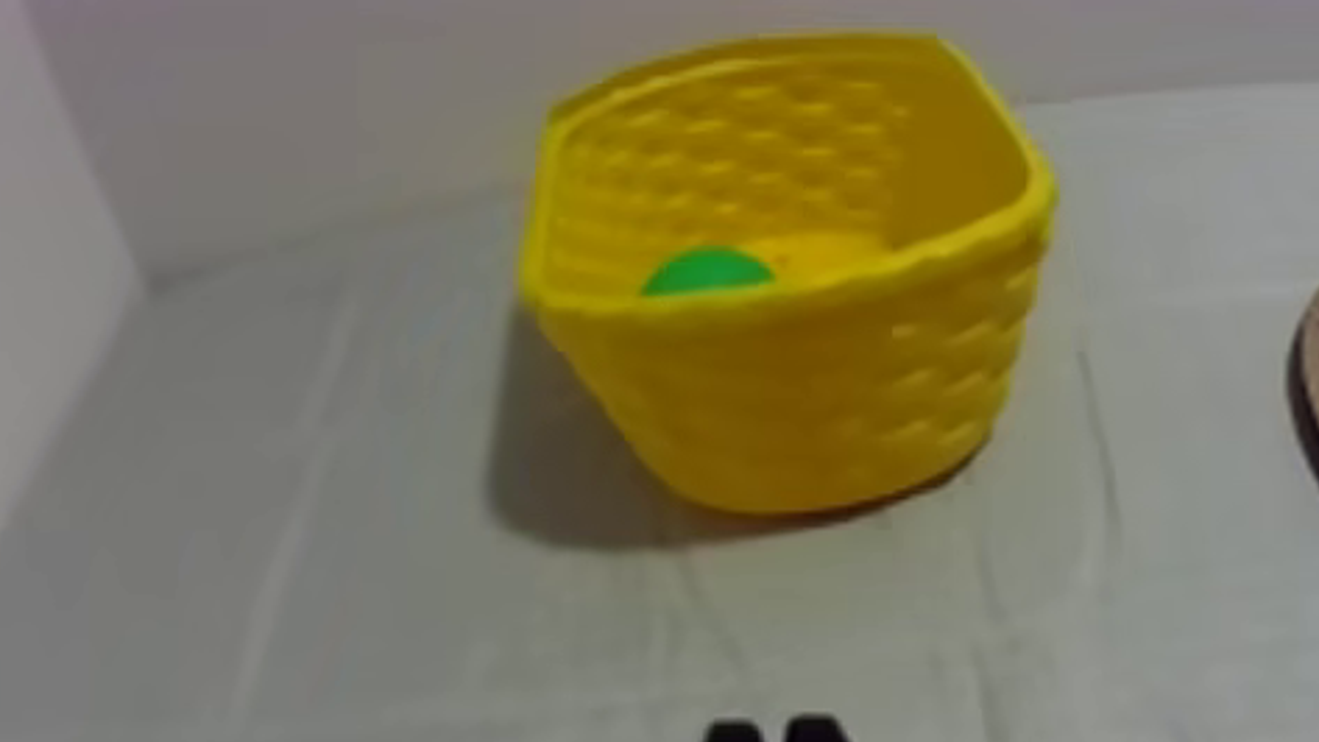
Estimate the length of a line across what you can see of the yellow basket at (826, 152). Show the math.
Physical size ≈ 17.9 cm
Opposite edges: (522, 273), (1035, 273)
Apparent size = 1035 − 522 = 513 px
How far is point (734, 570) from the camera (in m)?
0.406
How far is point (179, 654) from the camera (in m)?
0.421
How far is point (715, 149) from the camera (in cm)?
50.5
